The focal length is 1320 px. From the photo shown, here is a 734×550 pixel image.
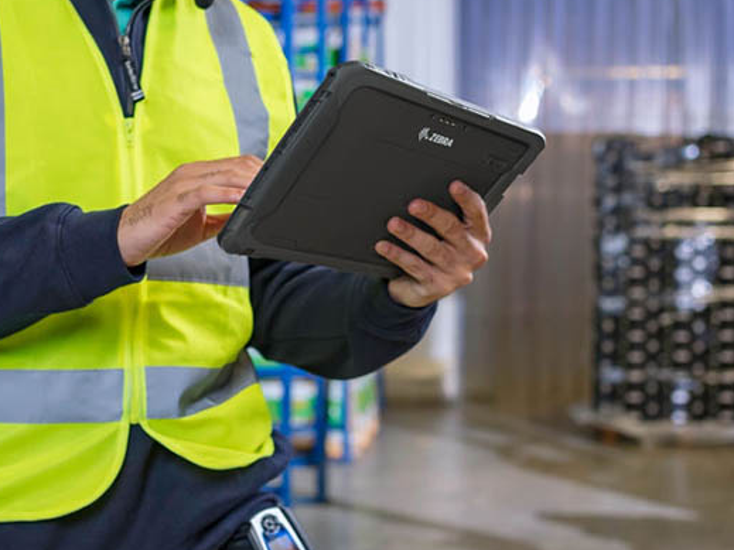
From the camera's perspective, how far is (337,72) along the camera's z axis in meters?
1.42

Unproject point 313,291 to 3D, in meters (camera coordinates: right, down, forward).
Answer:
(-0.07, 0.02, 1.79)

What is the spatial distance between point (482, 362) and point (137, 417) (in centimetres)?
1155

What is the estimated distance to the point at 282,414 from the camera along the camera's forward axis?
26.0 feet

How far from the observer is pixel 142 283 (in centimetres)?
157

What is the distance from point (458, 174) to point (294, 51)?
6.25 metres

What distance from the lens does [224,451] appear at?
64.4 inches

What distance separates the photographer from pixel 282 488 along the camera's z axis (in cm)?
617

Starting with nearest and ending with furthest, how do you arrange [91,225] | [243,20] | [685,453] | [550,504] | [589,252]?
[91,225], [243,20], [550,504], [685,453], [589,252]

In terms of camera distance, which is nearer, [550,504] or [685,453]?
[550,504]

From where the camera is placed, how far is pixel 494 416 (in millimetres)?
12071

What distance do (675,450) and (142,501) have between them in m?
9.19

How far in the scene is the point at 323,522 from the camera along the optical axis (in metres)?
7.46

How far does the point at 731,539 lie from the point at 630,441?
3346mm

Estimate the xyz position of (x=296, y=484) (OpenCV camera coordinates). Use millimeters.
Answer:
(-460, 1356, 8677)

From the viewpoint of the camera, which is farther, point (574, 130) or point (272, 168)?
point (574, 130)

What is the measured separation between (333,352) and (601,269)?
30.3ft

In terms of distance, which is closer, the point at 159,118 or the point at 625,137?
the point at 159,118

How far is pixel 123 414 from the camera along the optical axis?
60.9 inches

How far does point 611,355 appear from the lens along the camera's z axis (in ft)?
35.3

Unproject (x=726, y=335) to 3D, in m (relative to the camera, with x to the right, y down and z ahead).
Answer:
(2.85, 0.48, 10.53)

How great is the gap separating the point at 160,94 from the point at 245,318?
31 cm

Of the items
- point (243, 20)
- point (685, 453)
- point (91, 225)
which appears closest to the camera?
point (91, 225)
